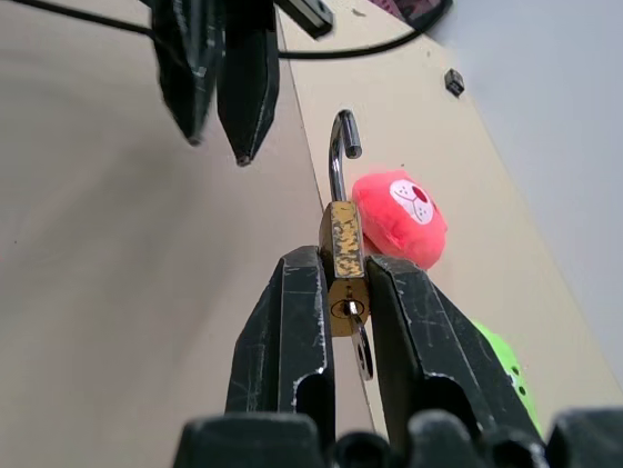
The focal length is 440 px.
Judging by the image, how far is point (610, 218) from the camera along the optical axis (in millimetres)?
520

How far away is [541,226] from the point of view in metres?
0.578

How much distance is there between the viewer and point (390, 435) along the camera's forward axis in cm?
7.2

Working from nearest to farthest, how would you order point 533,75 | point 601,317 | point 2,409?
point 2,409, point 601,317, point 533,75

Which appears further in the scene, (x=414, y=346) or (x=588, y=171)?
(x=588, y=171)

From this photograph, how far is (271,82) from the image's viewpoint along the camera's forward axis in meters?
0.170

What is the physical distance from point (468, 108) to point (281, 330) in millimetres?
709

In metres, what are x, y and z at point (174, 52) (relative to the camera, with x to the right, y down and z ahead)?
(-0.041, -0.055, 0.133)

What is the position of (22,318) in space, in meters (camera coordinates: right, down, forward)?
(-0.127, 0.037, 0.191)

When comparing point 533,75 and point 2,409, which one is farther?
point 533,75

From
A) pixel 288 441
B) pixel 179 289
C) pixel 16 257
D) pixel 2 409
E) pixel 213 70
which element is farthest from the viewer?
pixel 179 289

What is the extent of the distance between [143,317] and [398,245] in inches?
7.60

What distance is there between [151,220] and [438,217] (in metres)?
0.223

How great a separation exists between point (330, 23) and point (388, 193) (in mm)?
173

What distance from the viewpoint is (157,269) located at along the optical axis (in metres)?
0.241

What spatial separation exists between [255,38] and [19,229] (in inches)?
5.71

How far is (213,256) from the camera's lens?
0.268m

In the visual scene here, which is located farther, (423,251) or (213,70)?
(423,251)

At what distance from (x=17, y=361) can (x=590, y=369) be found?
0.504 m

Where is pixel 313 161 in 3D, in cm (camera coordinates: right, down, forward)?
(0.2, -6.3, 38.2)

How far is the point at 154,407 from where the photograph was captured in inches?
7.99

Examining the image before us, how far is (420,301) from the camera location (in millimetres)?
73

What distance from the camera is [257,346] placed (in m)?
0.066
